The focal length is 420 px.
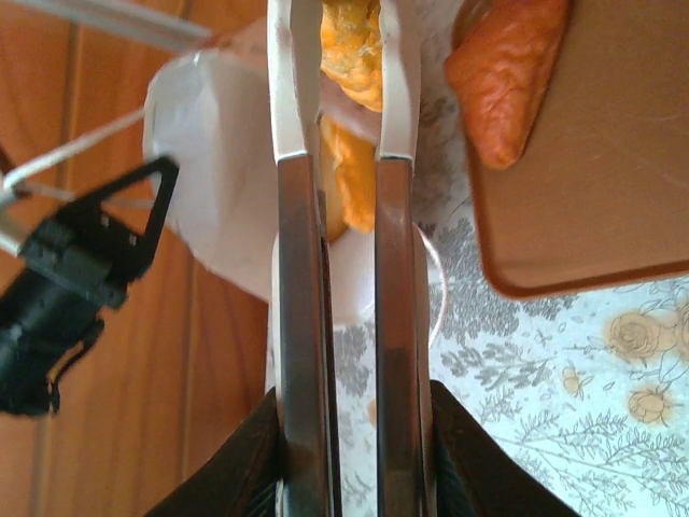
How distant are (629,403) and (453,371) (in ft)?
0.464

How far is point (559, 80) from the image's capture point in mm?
290

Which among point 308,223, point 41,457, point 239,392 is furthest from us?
point 239,392

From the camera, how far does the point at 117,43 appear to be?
709 mm

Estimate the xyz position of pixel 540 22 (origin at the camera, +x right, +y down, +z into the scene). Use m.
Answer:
(0.129, -0.159, 0.275)

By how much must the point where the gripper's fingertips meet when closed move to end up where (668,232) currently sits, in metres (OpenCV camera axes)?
(0.177, -0.049, 0.134)

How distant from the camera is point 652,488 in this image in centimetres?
23.1

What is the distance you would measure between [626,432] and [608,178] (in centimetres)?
15.3

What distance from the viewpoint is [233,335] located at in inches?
31.05

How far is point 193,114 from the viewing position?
0.289 m

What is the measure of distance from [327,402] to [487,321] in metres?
0.289

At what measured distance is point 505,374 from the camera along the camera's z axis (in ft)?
1.046

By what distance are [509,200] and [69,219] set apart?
1.017ft

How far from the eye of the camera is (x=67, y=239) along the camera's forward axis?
0.253 meters

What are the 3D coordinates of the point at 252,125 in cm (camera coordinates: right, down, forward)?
(-7.4, -10.8, 32.9)

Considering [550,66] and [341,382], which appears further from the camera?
[341,382]

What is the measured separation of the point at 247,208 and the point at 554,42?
27.1 cm

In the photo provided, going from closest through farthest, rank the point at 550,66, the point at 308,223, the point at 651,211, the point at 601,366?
the point at 308,223 → the point at 651,211 → the point at 601,366 → the point at 550,66

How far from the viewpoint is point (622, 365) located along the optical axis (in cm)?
24.9

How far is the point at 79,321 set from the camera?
0.284m

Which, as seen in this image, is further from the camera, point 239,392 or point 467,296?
point 239,392

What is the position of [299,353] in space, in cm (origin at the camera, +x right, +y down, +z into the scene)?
(-0.8, 1.6, 7.3)

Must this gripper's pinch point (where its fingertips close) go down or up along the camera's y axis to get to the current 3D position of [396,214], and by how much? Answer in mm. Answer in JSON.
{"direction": "up", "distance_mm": 41}

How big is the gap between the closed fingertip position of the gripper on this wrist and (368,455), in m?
0.411

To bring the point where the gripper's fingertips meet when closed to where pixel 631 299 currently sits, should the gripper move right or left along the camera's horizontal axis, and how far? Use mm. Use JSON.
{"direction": "right", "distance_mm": 168}

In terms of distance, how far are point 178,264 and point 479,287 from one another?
56.8 cm

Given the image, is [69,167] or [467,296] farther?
[69,167]
